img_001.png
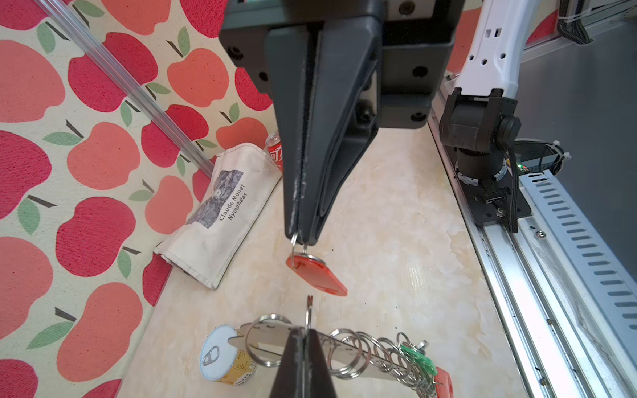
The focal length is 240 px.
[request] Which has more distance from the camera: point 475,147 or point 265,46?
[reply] point 475,147
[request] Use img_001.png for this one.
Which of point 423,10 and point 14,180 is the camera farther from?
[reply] point 14,180
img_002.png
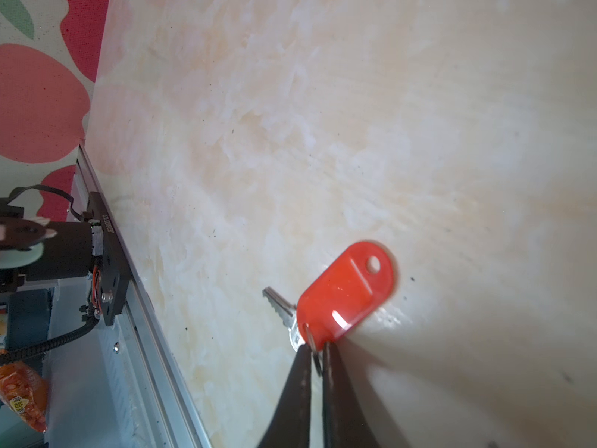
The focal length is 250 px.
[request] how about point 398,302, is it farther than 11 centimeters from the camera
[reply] no
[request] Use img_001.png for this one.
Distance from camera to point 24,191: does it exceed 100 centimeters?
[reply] no
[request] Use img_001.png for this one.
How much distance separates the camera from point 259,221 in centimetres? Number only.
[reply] 61.5
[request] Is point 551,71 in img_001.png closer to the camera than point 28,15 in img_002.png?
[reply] no
